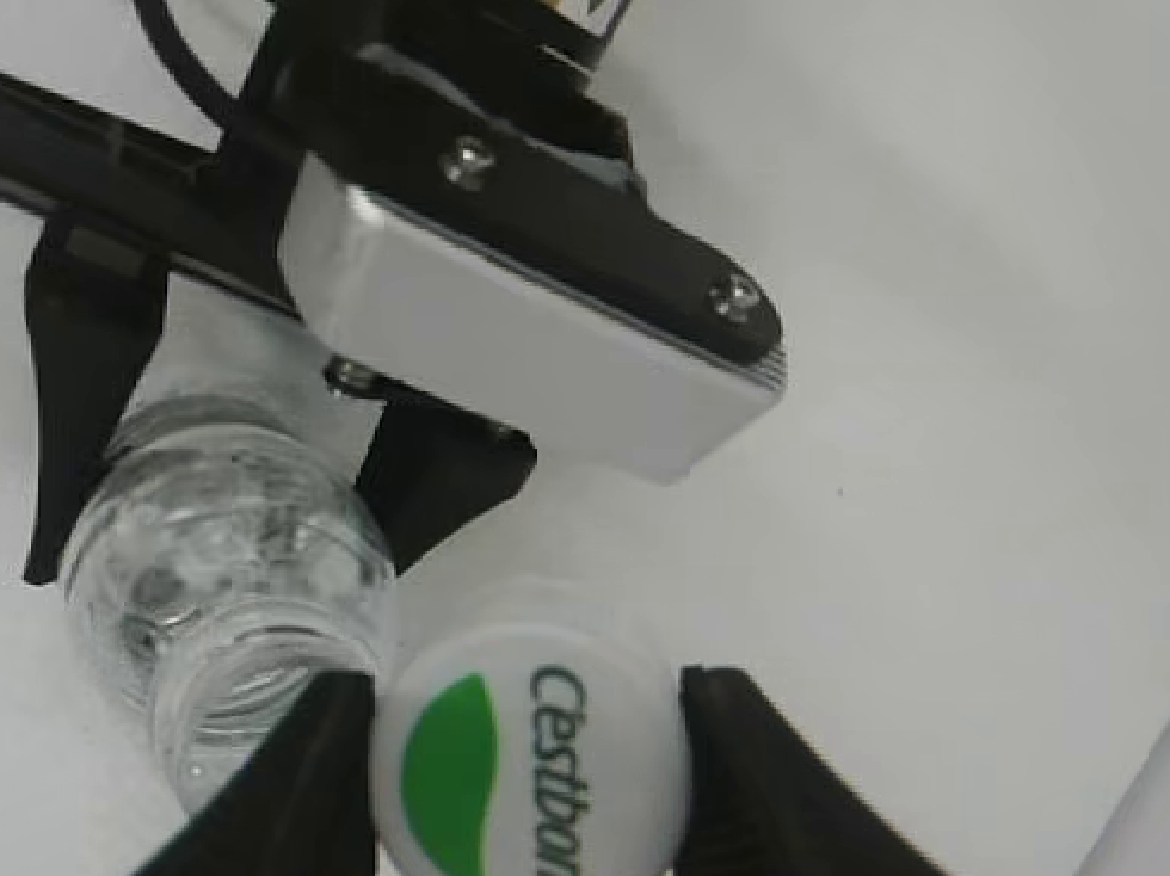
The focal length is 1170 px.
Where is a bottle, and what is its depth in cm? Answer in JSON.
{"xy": [228, 574], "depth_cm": 18.8}
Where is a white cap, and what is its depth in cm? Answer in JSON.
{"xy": [528, 736], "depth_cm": 9.8}
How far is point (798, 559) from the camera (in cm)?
37.0
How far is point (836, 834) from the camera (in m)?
0.086
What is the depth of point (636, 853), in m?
0.099
